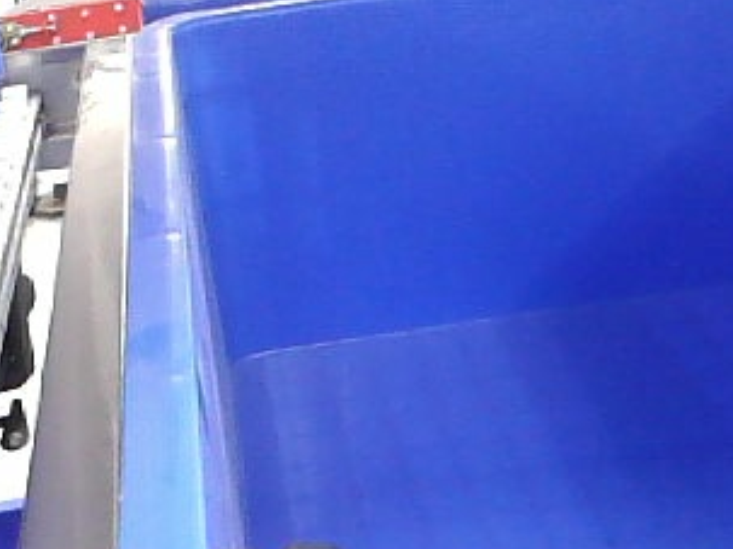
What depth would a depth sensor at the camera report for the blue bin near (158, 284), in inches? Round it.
about 11 inches

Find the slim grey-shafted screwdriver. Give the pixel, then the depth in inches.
This photo doesn't show any slim grey-shafted screwdriver.

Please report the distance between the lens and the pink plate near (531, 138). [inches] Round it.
This image doesn't seem to have a pink plate in it.

